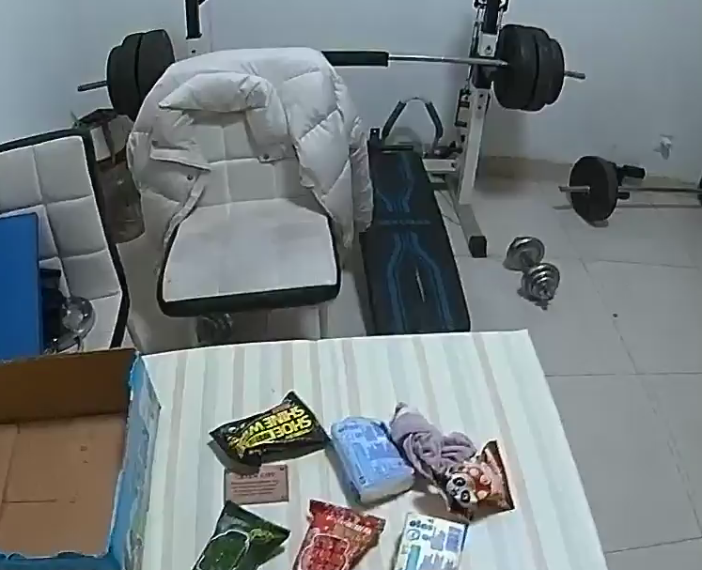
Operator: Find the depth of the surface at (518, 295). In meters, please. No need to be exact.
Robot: It's 1.9 m away.
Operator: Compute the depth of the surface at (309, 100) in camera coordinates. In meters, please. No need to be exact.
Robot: Its depth is about 1.4 m.
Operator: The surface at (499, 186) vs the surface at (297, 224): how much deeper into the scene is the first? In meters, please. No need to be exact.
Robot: That's about 1.0 m.
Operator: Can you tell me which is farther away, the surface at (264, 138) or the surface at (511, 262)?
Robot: The surface at (511, 262), I'd say.
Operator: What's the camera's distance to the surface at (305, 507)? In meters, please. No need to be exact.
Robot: The camera is 0.6 m from the surface at (305, 507).
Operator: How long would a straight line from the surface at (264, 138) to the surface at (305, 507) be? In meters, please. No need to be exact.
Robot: Somewhere around 1.1 m.
